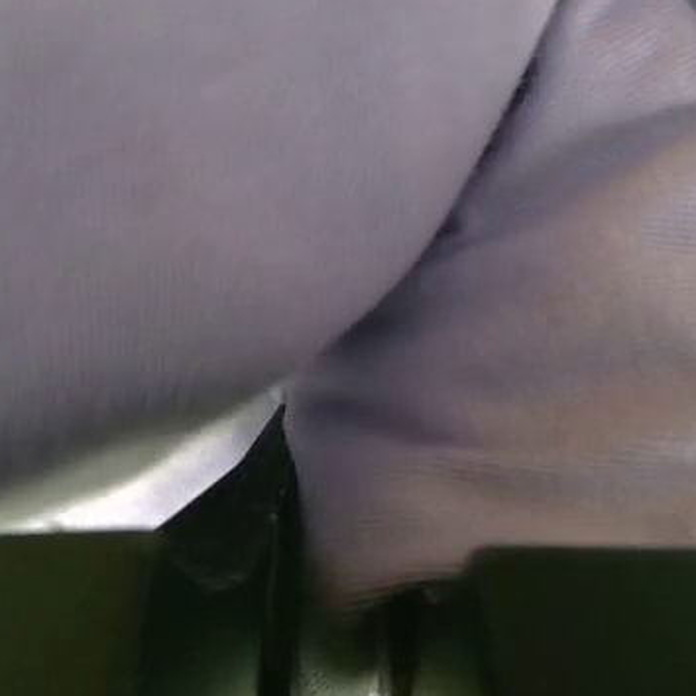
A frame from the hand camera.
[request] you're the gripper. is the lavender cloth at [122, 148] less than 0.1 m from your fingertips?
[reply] Yes.
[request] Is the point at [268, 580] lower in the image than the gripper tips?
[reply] Yes.
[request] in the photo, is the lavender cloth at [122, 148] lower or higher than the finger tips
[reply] Higher.
